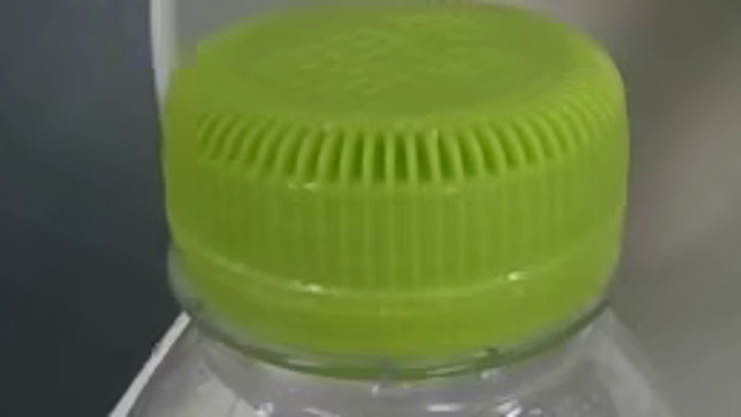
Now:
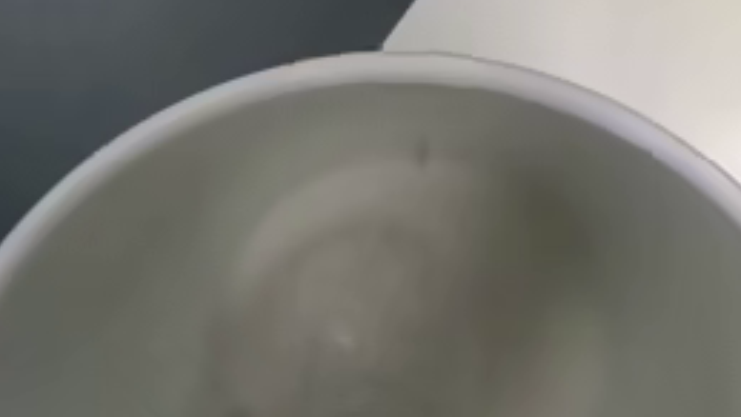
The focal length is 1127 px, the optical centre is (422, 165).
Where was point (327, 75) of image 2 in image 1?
out of view
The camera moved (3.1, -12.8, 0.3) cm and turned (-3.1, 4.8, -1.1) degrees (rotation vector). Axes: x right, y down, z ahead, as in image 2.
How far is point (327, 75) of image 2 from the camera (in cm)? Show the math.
In image 1: out of view, so can't triangulate
Depth by eye ≈ 22.8 cm
